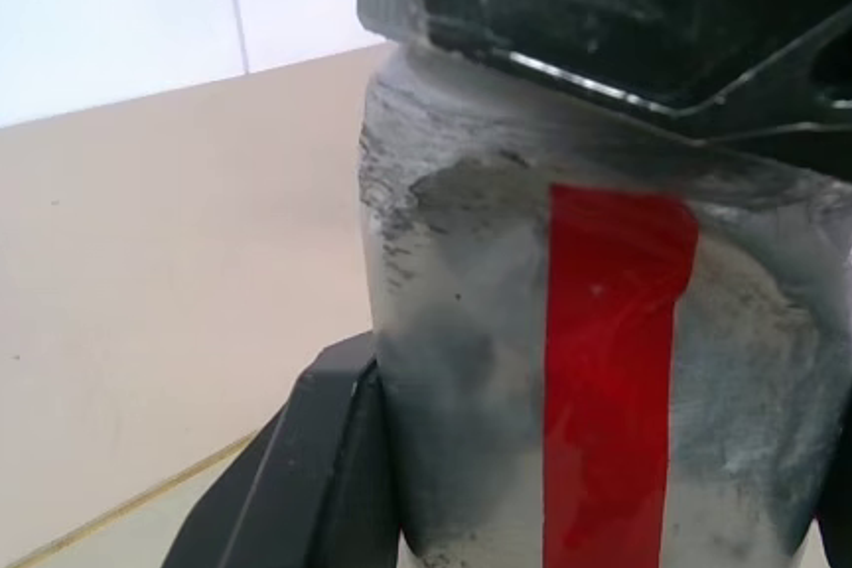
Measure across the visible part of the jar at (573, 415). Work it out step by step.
Physical size ≈ 4.6 cm
Edges: (386, 398), (834, 439)
Size in pixels = sqrt((834 - 386)^2 + (439 - 398)^2) = 450 px
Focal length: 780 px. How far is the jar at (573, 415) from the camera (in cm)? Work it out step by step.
Depth = focal length * physical size / size in pixels = 780 * 4.6 / 450 = 8.0 cm
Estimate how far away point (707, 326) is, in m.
0.07
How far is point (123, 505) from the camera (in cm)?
23.7
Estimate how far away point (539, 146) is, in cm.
6.3
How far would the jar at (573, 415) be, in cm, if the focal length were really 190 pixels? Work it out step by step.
Depth = focal length * physical size / size in pixels = 190 * 4.6 / 450 = 1.9 cm
